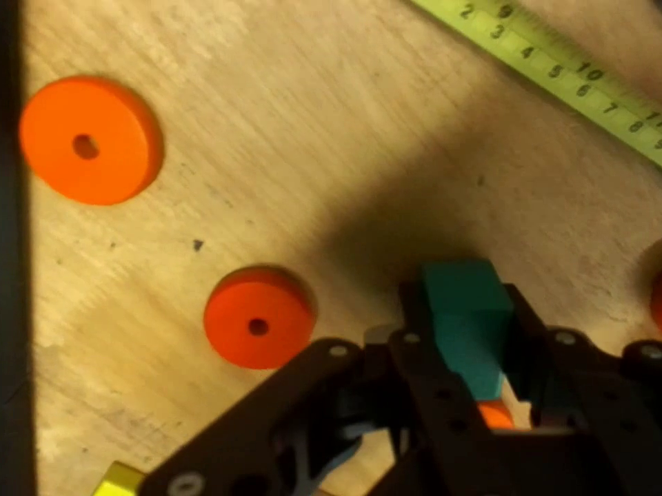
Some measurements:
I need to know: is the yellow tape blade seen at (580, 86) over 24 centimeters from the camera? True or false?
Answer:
false
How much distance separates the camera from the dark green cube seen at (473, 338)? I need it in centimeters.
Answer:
Approximately 14.1 centimeters.
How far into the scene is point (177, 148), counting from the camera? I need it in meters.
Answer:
0.158 meters from the camera.
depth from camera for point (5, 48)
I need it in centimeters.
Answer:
I'd say 14.3 centimeters.
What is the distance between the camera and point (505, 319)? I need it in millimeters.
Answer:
It's roughly 139 millimeters from the lens.
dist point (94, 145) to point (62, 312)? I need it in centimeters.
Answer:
Around 6.6 centimeters, point to point.
